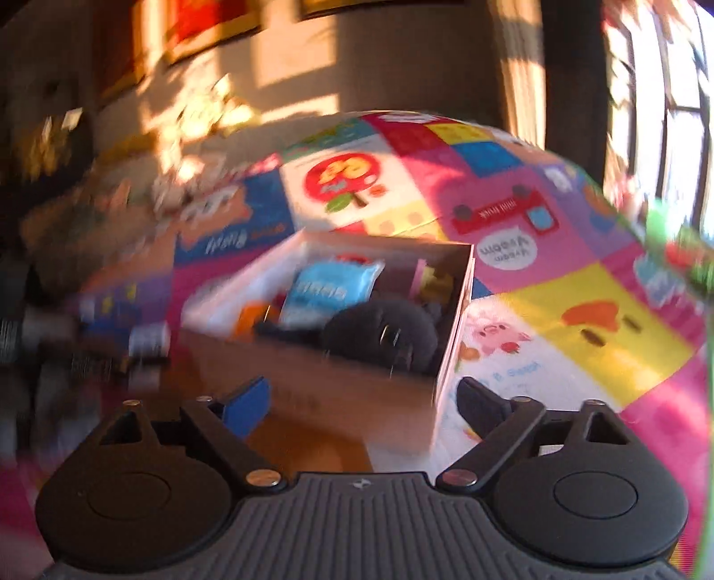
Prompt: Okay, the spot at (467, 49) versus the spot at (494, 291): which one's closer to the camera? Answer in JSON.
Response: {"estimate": "spot at (494, 291)"}

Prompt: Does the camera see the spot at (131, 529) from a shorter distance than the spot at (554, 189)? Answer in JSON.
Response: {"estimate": true}

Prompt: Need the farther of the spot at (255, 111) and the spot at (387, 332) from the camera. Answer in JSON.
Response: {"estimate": "spot at (255, 111)"}

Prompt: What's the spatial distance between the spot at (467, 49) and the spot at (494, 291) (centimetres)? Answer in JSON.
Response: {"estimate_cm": 118.0}

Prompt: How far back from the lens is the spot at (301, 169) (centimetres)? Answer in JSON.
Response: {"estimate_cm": 55.0}

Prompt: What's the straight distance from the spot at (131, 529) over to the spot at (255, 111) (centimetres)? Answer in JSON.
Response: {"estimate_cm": 154.6}

